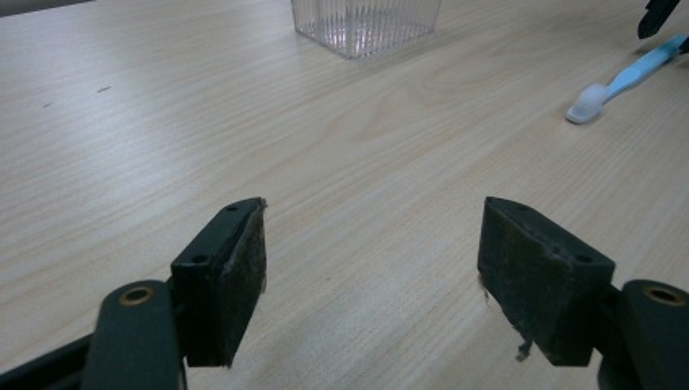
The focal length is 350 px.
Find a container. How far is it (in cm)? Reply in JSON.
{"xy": [359, 28], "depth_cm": 25.1}
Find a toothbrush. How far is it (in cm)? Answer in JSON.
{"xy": [598, 93], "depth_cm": 21.3}
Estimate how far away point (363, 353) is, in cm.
11.7
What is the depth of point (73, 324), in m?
0.12
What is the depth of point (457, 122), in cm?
21.2
